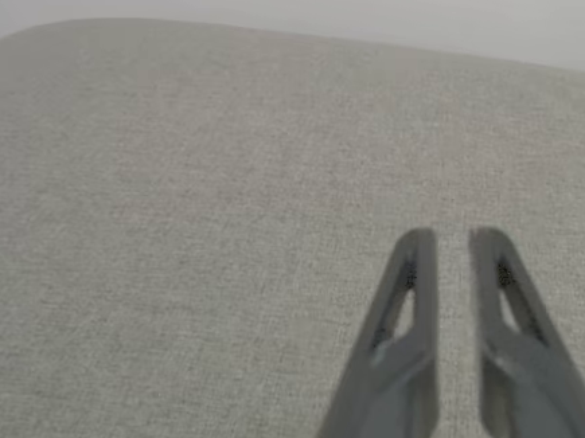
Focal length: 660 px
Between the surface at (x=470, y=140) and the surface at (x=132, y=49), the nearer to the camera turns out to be the surface at (x=470, y=140).
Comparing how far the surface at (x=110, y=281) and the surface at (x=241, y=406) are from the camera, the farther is the surface at (x=110, y=281).
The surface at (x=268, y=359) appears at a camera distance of 24.5 cm.
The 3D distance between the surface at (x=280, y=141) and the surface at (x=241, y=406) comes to 16.0 cm.
